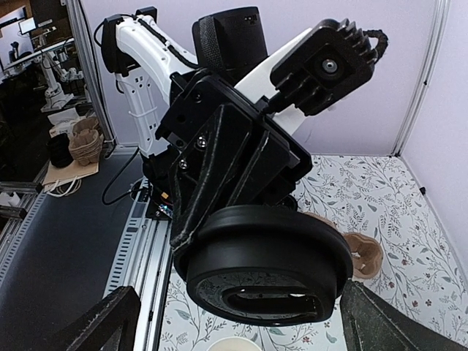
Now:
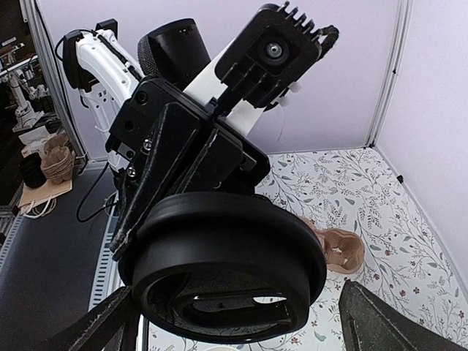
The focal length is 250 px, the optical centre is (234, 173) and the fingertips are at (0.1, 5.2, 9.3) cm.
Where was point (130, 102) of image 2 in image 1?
[185, 98]
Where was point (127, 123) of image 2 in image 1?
[180, 116]
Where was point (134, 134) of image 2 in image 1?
[186, 126]
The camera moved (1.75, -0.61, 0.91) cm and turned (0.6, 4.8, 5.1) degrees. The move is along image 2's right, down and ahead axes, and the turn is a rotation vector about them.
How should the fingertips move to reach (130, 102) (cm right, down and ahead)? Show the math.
Same point in image 1: (185, 98)
Lens distortion: too large to triangulate
Depth by eye ≈ 13.7 cm
Right of the camera ≈ -6.3 cm
Down from the camera ≈ -4.3 cm
Offset = (right, down, depth) − fingertips = (-6.3, -4.3, 13.7) − (0.1, 5.2, 9.3) = (-6.4, -9.5, 4.4) cm
Between the fingers? no
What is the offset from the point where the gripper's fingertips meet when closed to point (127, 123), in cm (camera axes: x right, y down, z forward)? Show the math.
Same point in image 1: (180, 116)
Lens distortion: too large to triangulate
Depth by eye ≈ 14.7 cm
Right of the camera ≈ -6.8 cm
Down from the camera ≈ -3.2 cm
Offset = (right, down, depth) − fingertips = (-6.8, -3.2, 14.7) − (0.1, 5.2, 9.3) = (-6.9, -8.4, 5.4) cm
Between the fingers? no
